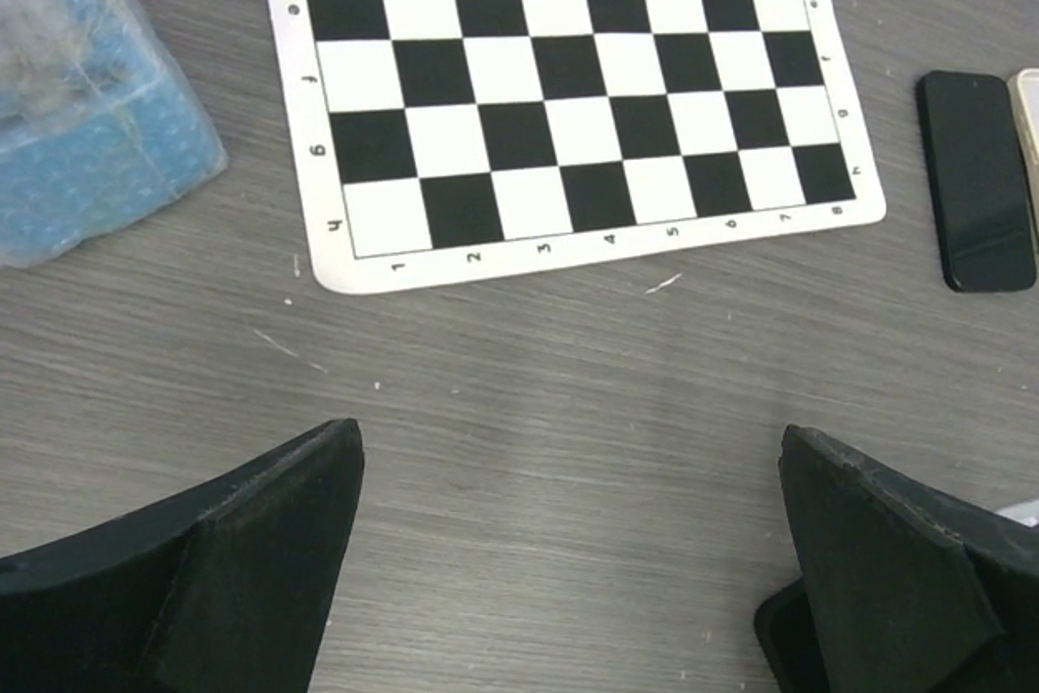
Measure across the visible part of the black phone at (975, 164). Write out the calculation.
True size ≈ 14.7 cm
Edge pixels: (962, 74), (995, 291)
Size in the image = √((995 - 962)² + (291 - 74)²) = 219 px
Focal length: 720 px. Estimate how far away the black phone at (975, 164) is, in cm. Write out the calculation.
Distance = focal length · true size / size in the image = 720 · 14.7 / 219 = 48.3 cm
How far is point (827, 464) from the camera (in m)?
0.122
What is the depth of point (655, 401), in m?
0.380
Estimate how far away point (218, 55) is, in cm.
33.8
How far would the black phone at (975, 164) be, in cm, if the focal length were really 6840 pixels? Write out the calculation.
Distance = focal length · true size / size in the image = 6840 · 14.7 / 219 = 459.1 cm
